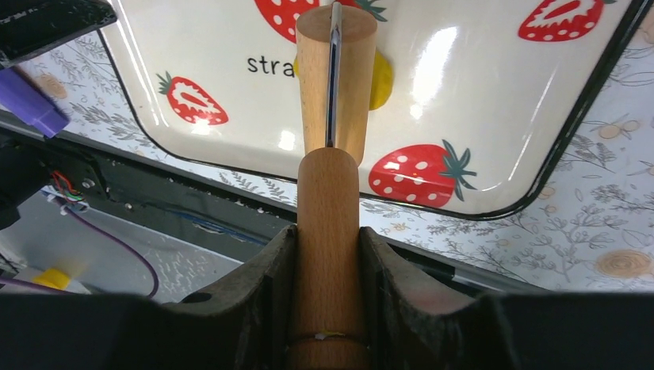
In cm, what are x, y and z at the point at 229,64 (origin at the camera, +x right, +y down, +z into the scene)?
(-7.7, -9.6, 27.3)

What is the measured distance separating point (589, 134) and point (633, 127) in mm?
23

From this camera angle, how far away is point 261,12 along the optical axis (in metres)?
0.239

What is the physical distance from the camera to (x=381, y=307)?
71 mm

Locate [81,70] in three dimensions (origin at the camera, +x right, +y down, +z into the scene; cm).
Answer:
(-23.7, -11.0, 33.1)

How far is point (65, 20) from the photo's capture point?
0.804 ft

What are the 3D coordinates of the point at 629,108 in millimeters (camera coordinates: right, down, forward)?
(189, -48, 211)

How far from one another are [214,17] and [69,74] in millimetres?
192

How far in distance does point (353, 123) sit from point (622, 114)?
17.4cm

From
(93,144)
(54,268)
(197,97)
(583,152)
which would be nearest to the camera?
(583,152)

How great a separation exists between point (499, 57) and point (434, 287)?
7.39 inches

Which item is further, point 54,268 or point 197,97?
point 54,268

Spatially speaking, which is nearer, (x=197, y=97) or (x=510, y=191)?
(x=510, y=191)

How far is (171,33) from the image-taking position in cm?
27.1

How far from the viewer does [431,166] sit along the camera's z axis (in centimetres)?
28.0

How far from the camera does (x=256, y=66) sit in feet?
0.878

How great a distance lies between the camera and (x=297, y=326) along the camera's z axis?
111 mm

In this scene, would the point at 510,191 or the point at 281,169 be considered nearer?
the point at 510,191

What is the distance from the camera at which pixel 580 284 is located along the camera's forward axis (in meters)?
0.320

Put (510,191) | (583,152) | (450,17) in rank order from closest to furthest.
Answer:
(450,17) → (583,152) → (510,191)

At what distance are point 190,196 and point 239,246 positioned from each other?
9.0 centimetres

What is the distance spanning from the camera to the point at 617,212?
0.260 meters

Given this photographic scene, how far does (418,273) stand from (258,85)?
230 millimetres
